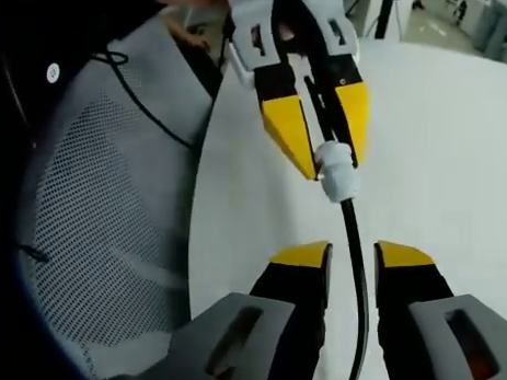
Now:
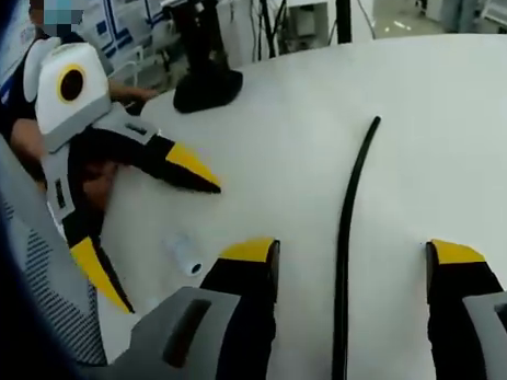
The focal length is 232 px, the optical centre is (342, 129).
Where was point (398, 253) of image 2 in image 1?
[380, 131]
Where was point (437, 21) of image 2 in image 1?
[468, 35]
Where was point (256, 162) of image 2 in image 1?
hidden
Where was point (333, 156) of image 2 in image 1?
hidden
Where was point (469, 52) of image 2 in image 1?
[460, 67]
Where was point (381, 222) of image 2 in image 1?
[376, 120]
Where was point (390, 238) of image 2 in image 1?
[378, 125]
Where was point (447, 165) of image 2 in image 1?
[412, 112]
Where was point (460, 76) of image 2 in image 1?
[442, 78]
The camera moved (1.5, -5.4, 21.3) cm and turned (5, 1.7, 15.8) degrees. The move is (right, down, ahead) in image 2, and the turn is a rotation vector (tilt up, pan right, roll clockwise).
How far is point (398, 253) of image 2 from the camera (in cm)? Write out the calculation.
Same point in image 1: (380, 131)
Lens distortion: too large to triangulate
Estimated depth ~ 11.8 cm
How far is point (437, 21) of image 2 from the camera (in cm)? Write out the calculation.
Same point in image 1: (468, 35)
Lens distortion: too large to triangulate
Estimated depth ~ 338.4 cm
